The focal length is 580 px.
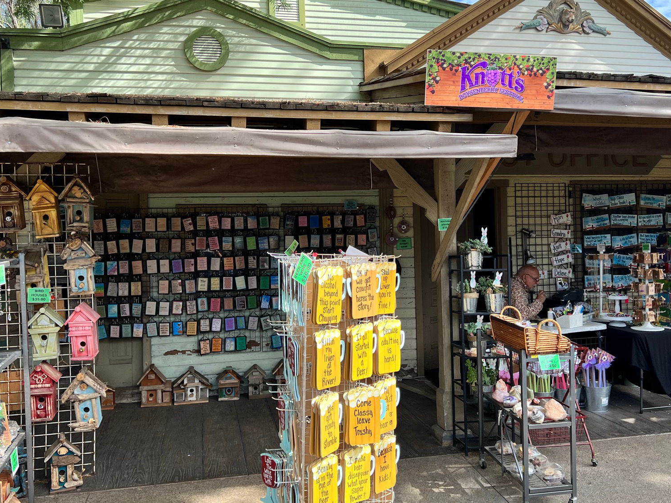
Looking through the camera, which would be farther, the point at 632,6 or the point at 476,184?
the point at 632,6

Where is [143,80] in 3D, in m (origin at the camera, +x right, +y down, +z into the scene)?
(-2.43, -2.17, 7.45)

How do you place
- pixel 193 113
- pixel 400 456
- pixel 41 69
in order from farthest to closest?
pixel 41 69
pixel 400 456
pixel 193 113

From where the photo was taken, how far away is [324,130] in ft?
14.3

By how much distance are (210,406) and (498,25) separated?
20.9 ft

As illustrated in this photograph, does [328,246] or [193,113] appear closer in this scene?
[193,113]

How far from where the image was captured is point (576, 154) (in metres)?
7.52

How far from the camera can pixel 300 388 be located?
3589 millimetres

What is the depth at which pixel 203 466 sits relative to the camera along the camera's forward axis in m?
5.29

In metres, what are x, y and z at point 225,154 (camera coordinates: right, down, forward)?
(-0.78, -0.69, 4.13)

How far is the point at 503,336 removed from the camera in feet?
15.3

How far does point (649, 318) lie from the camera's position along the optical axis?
21.1 feet

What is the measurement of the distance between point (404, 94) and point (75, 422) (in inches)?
186

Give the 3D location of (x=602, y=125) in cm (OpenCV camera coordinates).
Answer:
(274, -129, 579)

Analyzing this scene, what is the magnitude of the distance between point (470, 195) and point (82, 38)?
5.30 metres

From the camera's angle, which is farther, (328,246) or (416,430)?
(328,246)

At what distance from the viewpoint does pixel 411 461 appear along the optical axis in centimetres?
520

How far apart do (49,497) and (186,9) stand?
227 inches

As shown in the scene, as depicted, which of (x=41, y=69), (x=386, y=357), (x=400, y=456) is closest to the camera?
(x=386, y=357)

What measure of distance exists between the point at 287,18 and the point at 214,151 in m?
5.71

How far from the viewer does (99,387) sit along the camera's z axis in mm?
5016

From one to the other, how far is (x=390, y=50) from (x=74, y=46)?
4027mm

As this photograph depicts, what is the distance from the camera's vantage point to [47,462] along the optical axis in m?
5.07
